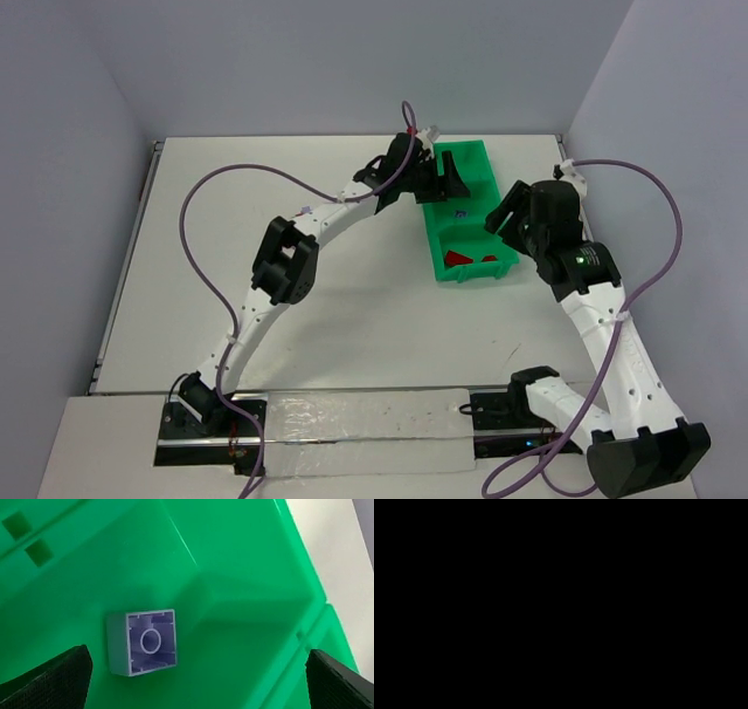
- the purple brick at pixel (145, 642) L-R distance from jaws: 3 centimeters left
